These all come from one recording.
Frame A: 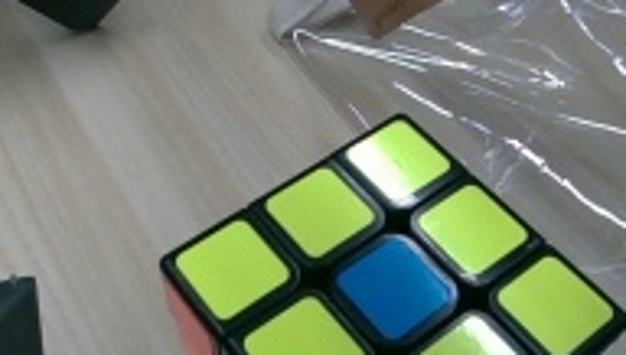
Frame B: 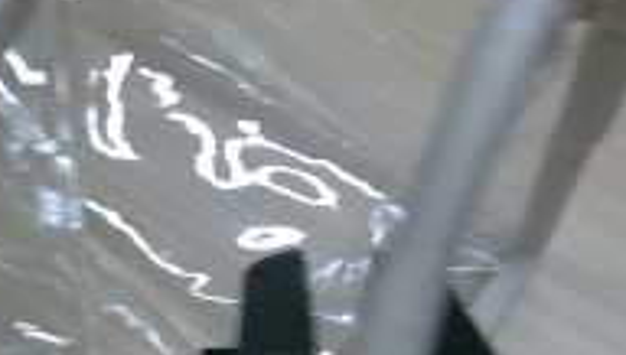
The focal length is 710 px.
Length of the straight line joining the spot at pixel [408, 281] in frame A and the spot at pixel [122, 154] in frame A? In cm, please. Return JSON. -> {"estimate_cm": 11.2}
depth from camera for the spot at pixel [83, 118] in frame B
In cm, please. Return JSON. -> {"estimate_cm": 29.3}
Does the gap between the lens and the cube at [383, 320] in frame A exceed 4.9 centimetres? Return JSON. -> {"estimate": true}
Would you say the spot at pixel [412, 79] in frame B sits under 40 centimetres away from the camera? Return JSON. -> {"estimate": true}
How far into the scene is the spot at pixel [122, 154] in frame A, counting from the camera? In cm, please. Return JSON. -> {"estimate_cm": 20.1}
